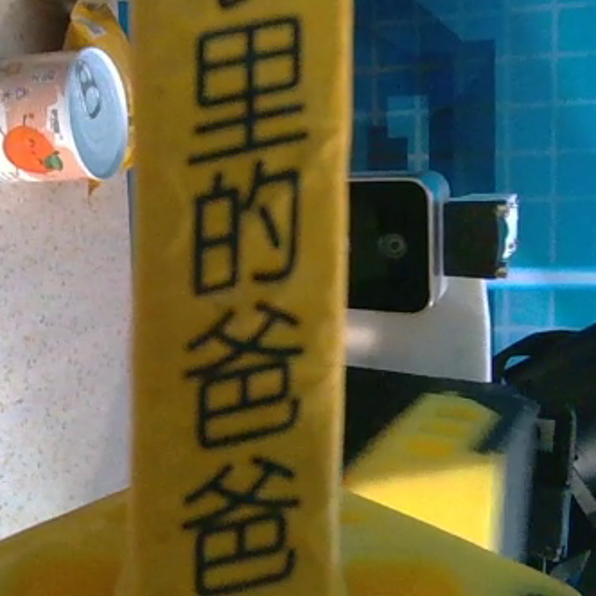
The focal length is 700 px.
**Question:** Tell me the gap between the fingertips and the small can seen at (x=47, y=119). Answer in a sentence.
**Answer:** The gap from the gripper tips to the small can seen at (x=47, y=119) is around 314 millimetres.

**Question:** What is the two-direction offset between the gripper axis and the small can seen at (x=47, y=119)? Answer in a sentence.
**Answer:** The alignment correction needed for the small can seen at (x=47, y=119) in gripper coordinates is 101 millimetres to the left and 29 millimetres down.

